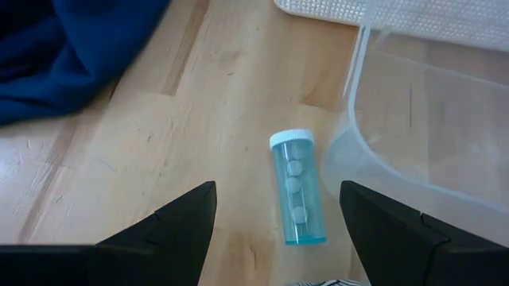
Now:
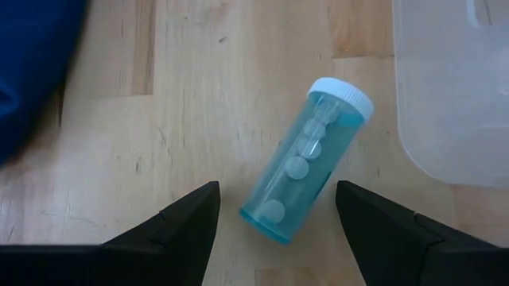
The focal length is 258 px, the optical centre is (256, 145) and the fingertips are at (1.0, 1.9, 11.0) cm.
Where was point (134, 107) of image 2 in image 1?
[160, 101]
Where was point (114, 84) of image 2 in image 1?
[153, 84]
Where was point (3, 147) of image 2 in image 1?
[73, 103]
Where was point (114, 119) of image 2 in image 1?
[145, 105]
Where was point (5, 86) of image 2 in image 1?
[90, 64]
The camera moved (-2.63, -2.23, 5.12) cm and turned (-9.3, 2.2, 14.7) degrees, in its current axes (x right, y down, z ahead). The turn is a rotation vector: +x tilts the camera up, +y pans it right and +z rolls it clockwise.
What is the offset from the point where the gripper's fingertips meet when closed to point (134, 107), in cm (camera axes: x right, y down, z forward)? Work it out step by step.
Match in image 1: (160, 101)
Lens distortion: small
Without the rotation = (160, 101) rotated by (9.3, -2.2, -14.7) degrees = (131, 85)
Shift in y = 85 − 107 = -22 px
Pixels from centre = 85 − 145 = -60 px
Depth = (focal length × move down − pixels from centre × move ahead) ÷ shift = (258 × (-2.23) − (-60) × 5.12) ÷ (-22) = (-575.34 − (-307.2)) ÷ (-22) = -268.14 ÷ (-22) = 12.2 cm
Right of the camera = (x − centre x) × depth ÷ focal length = (134 − 256) × 12.2 ÷ 258 = -5.8 cm
Down from the camera = (y − centre y) × depth ÷ focal length = (107 − 145) × 12.2 ÷ 258 = -1.8 cm
From the fingertips = (right, down, depth) − fingertips = (-5.8, -1.8, 12.2) − (1.0, 1.9, 11.0) = (-6.8, -3.7, 1.2) cm
Between the fingers? no
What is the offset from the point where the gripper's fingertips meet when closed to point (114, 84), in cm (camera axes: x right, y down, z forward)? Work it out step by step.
Match in image 1: (153, 84)
Lens distortion: small
Without the rotation = (153, 84) rotated by (9.3, -2.2, -14.7) degrees = (118, 69)
Shift in y = 69 − 84 = -15 px
Pixels from centre = 69 − 145 = -76 px
Depth = (focal length × move down − pixels from centre × move ahead) ÷ shift = (258 × (-2.23) − (-76) × 5.12) ÷ (-15) = (-575.34 − (-389.12)) ÷ (-15) = -186.22 ÷ (-15) = 12.4 cm
Right of the camera = (x − centre x) × depth ÷ focal length = (114 − 256) × 12.4 ÷ 258 = -6.8 cm
Down from the camera = (y − centre y) × depth ÷ focal length = (84 − 145) × 12.4 ÷ 258 = -2.9 cm
From the fingertips = (right, down, depth) − fingertips = (-6.8, -2.9, 12.4) − (1.0, 1.9, 11.0) = (-7.8, -4.8, 1.4) cm
Between the fingers? no
